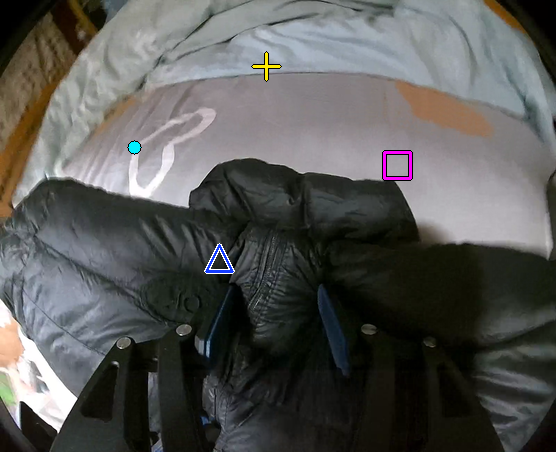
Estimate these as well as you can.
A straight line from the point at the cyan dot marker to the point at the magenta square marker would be 11.9 in long.
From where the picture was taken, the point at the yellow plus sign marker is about 8.4 in away.
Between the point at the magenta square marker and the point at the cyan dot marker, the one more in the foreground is the point at the magenta square marker.
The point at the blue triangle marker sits 4.7 in from the camera.
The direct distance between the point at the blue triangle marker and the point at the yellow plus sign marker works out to 9.8 in.
